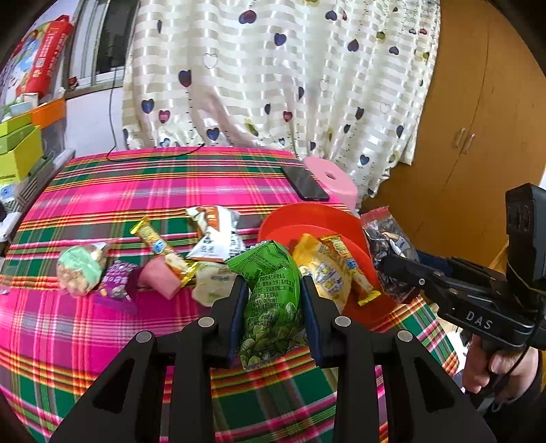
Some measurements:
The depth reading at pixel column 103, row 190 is 33.5 centimeters.
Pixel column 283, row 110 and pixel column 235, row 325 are 80.2 centimeters apart.
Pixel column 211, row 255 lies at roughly 25.7 centimeters from the camera.
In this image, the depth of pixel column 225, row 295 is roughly 22.4 centimeters.
